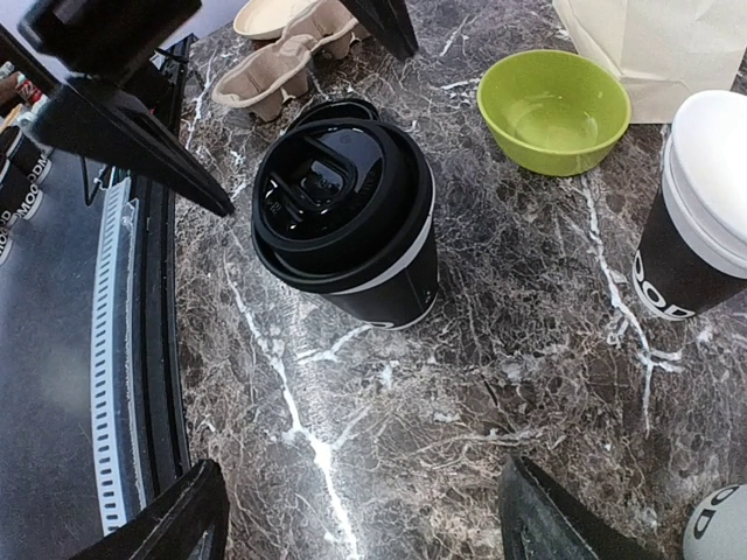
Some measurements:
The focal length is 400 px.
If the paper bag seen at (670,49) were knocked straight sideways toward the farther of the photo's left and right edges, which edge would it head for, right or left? Left
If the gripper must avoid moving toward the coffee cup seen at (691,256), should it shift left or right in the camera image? Left
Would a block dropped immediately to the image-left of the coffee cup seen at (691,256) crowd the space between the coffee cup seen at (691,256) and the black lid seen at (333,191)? Yes
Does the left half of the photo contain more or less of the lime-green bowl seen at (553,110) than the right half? Less
